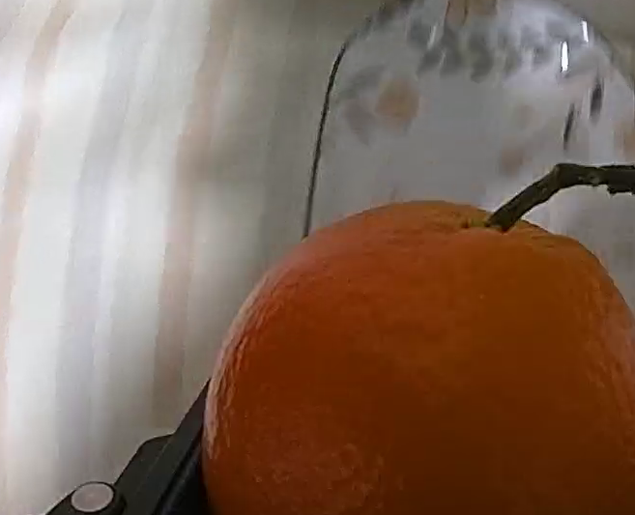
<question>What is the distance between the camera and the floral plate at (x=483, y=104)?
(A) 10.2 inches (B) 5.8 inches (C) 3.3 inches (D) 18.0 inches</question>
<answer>(A) 10.2 inches</answer>
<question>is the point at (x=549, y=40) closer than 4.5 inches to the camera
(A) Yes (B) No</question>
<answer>(B) No</answer>
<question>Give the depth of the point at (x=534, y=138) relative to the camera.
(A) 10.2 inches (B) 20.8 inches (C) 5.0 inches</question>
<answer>(A) 10.2 inches</answer>
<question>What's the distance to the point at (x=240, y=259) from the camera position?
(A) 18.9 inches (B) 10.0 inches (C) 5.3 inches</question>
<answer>(B) 10.0 inches</answer>
